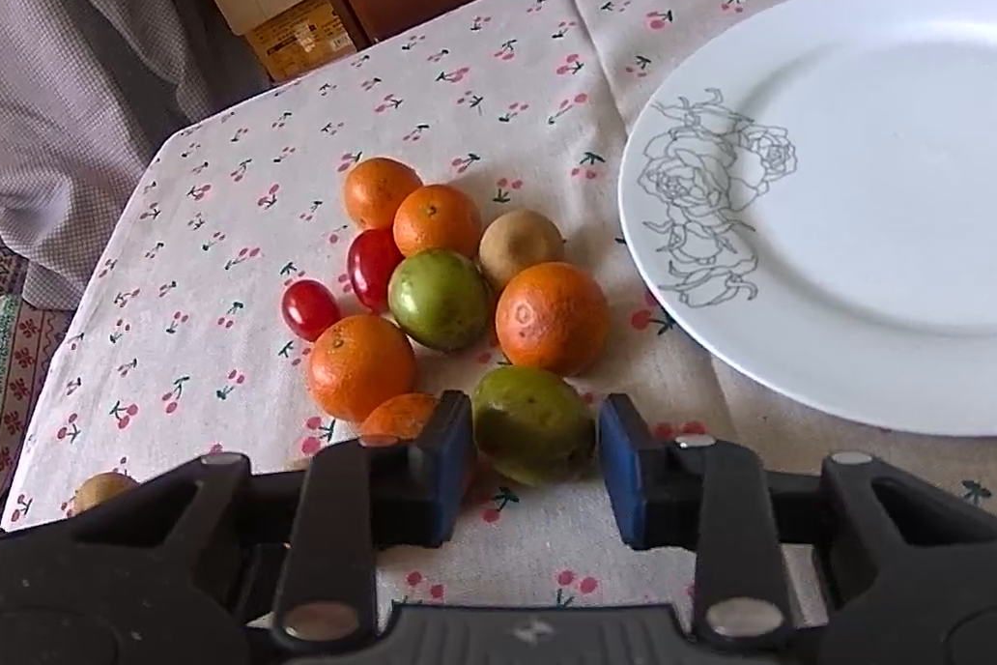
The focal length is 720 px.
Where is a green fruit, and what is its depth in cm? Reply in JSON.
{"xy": [532, 425], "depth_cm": 16.2}
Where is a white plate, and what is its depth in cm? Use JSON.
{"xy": [925, 203], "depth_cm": 18.4}
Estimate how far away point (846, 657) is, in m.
0.05
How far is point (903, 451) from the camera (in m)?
0.14
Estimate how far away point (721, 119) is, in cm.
23.5
